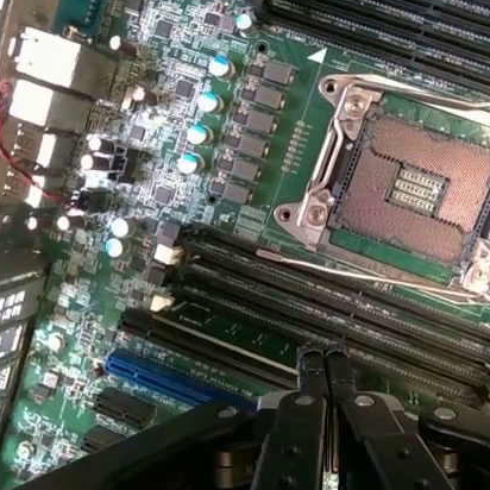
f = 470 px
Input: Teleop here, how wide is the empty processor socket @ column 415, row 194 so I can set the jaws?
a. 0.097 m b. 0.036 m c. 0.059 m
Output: c. 0.059 m
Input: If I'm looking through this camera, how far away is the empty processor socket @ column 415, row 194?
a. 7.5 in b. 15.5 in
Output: a. 7.5 in
